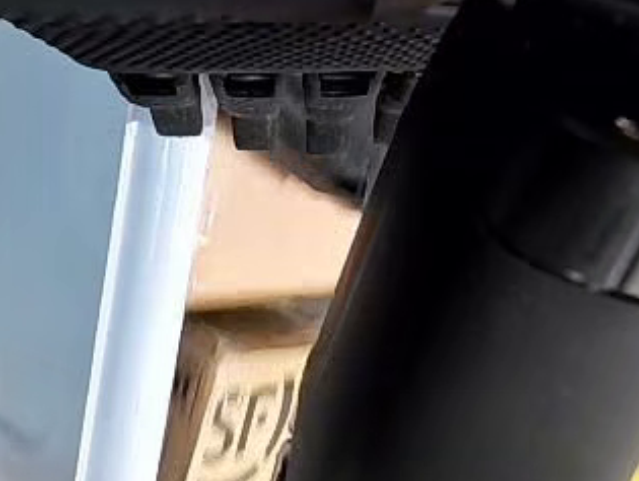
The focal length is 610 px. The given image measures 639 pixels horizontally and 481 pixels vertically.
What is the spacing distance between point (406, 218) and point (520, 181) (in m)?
0.013

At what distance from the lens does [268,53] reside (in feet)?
0.287

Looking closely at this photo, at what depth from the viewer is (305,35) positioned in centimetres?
8.0

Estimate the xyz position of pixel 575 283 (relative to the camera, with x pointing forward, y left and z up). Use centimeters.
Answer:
(5.7, -2.3, -0.4)

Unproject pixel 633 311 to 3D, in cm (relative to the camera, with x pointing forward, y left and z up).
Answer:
(5.8, -2.9, -0.6)

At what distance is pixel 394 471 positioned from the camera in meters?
0.073

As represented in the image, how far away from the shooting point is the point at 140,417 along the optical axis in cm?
24.1

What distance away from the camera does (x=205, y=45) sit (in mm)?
83

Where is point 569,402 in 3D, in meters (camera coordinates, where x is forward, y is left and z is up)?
(0.064, -0.025, -0.016)

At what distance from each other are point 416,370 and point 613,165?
2.9 centimetres

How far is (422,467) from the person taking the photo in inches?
2.81

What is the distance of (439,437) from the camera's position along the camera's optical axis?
0.069m

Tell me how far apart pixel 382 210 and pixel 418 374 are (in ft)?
0.060

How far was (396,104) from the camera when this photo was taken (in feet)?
0.476

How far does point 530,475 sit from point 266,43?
0.201 ft

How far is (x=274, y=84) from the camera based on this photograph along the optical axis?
14.1 centimetres
